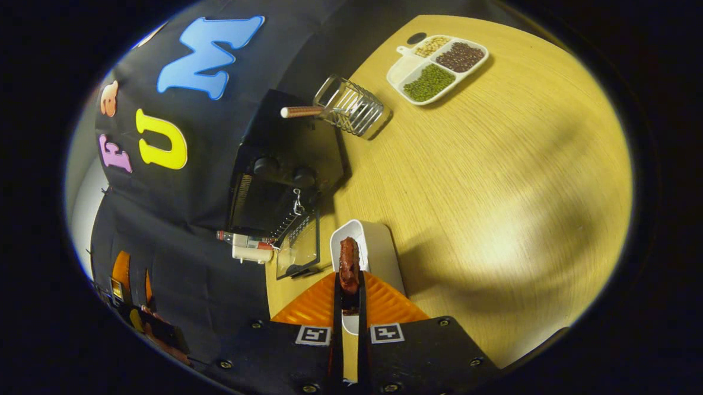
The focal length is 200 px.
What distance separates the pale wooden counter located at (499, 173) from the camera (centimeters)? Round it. About 12 cm.
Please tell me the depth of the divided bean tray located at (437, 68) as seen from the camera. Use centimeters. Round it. About 18 cm.
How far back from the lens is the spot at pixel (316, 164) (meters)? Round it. About 0.28 m.
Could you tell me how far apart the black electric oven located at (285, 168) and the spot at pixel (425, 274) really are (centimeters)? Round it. About 24 cm.
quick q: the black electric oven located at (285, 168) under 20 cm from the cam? No.
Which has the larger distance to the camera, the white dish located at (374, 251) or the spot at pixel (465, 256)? The white dish located at (374, 251).
